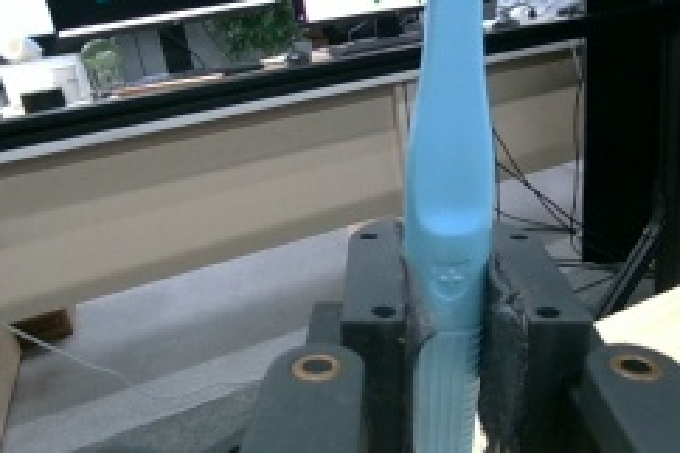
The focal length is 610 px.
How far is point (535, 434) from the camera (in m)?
0.079
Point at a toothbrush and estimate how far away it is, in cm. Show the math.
Pixel: (450, 147)
Edge pixels: (406, 225), (490, 230)
Size in pixels = sqrt((490 - 406)^2 + (230 - 225)^2) = 84 px
Real size ≈ 1.2 cm
Distance from the camera = focal length * real size / size in pixels = 610 * 1.2 / 84 = 8.7 cm
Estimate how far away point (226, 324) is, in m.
2.013
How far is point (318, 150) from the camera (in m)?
1.569
